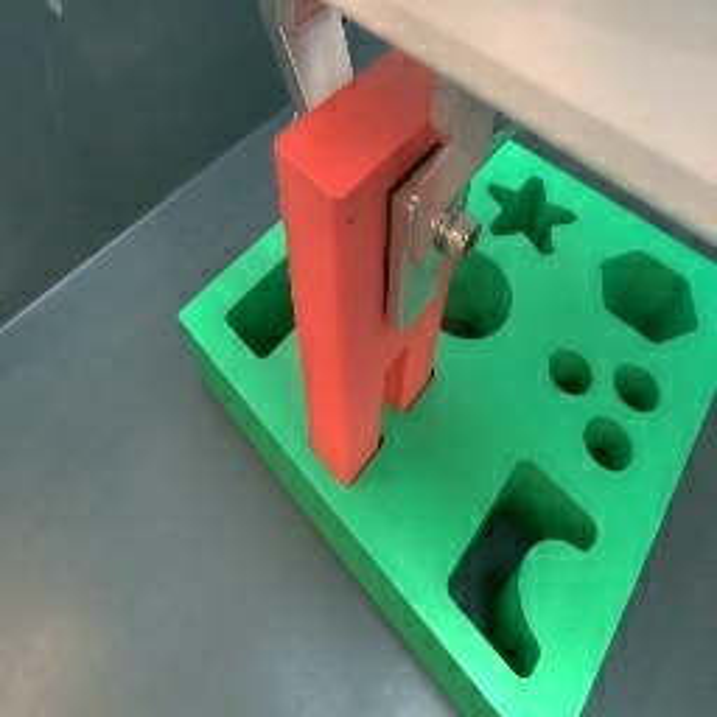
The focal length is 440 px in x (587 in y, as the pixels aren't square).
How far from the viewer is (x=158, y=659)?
211 millimetres

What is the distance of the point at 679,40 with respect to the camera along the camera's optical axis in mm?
57

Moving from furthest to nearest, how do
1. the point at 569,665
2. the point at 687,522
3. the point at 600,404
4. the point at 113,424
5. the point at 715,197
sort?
the point at 113,424 → the point at 687,522 → the point at 600,404 → the point at 569,665 → the point at 715,197

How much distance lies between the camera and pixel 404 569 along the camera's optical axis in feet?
0.589

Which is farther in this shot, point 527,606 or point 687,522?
point 687,522

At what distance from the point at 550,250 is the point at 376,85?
0.611ft

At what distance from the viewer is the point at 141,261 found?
33.2cm

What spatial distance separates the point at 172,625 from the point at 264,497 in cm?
6.5

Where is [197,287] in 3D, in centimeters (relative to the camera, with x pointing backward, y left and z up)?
(-31.9, 11.2, 3.9)

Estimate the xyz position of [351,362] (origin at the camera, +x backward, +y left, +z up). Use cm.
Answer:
(-14.6, 0.0, -0.1)

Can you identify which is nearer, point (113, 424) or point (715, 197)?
point (715, 197)

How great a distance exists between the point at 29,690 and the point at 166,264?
21.2 cm

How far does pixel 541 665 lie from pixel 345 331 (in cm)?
12.2

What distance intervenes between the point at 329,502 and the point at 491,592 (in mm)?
95

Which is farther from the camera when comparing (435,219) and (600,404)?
(600,404)

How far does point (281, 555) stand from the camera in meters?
0.232

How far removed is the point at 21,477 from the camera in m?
0.255

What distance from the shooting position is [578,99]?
0.065 m

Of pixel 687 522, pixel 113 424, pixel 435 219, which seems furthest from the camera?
pixel 113 424

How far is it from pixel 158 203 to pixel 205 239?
0.187ft

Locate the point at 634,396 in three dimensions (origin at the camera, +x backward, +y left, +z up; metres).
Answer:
(-0.229, -0.150, -0.015)

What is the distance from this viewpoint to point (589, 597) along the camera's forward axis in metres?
0.173

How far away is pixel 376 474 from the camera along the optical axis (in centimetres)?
19.8
